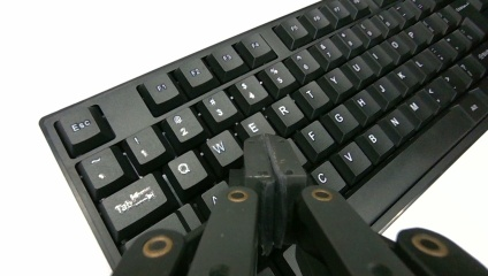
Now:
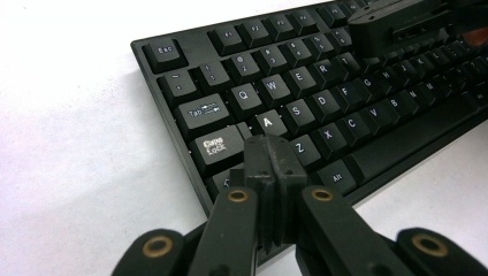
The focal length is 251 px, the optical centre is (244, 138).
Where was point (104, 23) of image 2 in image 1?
[15, 86]
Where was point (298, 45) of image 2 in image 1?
[251, 84]
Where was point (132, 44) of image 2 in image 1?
[41, 122]
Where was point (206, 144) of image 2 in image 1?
hidden
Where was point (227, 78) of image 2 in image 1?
[162, 149]
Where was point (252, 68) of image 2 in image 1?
[194, 128]
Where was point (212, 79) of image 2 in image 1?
[143, 156]
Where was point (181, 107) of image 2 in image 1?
[105, 202]
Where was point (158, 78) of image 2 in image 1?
[76, 164]
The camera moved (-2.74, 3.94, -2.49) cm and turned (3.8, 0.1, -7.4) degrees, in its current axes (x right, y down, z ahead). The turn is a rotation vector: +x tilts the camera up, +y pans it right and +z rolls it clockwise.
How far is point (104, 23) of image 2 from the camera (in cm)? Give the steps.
Match in image 1: (15, 86)
Lens distortion: small
Corrected for the turn = (15, 86) rotated by (-3.8, -0.1, 7.4) degrees = (25, 74)
Parallax in x = 25 - 104 = -79 px
Pixels from centre = 25 - 244 = -219 px
Depth = (focal length * move right - pixels from centre * move ahead) / parallax = (251 * (-2.74) - (-219) * (-2.49)) / (-79) = (-687.74 - 545.31) / (-79) = -1233.05 / (-79) = 15.6 cm
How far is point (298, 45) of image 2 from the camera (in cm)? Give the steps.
Match in image 1: (251, 84)
Lens distortion: small
Corrected for the turn = (251, 84) rotated by (-3.8, -0.1, 7.4) degrees = (256, 102)
Parallax in y = 102 - 45 = 57 px
Pixels from centre = 102 - 138 = -36 px
Depth = (focal length * move down - pixels from centre * move ahead) / parallax = (251 * 3.94 - (-36) * (-2.49)) / 57 = (988.94 - 89.64) / 57 = 899.3 / 57 = 15.8 cm
